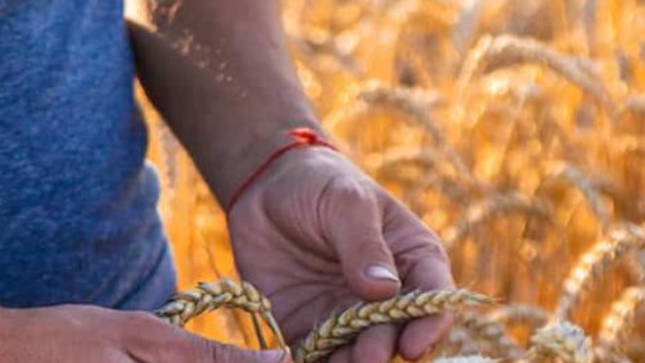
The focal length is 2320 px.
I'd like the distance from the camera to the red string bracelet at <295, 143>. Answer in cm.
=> Roughly 110.7 cm.
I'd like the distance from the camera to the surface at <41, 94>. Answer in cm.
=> Roughly 105.5 cm.
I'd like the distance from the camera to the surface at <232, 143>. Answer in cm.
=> Roughly 112.9 cm.
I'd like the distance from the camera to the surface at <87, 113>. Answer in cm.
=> Roughly 109.0 cm.
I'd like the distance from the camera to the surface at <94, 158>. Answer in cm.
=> Roughly 109.6 cm.
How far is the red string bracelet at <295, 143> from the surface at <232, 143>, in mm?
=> Roughly 40 mm.
